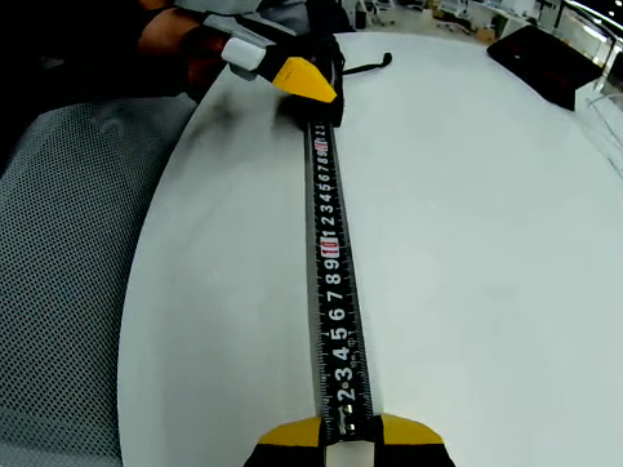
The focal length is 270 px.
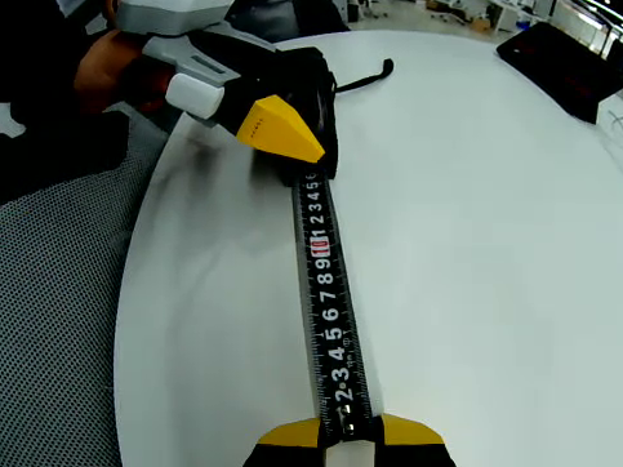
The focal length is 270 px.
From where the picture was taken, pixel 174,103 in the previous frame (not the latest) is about 33.8 cm away.
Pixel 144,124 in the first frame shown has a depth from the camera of 28.8 cm.
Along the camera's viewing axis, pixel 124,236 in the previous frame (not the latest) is 22.6 cm out.
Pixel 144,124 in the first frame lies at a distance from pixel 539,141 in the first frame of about 46.0 cm.
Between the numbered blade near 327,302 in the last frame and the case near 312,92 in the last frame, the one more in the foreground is the numbered blade.
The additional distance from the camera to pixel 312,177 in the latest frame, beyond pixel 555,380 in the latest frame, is 9.6 cm.
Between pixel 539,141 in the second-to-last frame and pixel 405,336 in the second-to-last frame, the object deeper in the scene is pixel 539,141 in the second-to-last frame.
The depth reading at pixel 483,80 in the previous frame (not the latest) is 28.9 cm.
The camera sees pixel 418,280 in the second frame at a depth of 14.7 cm.
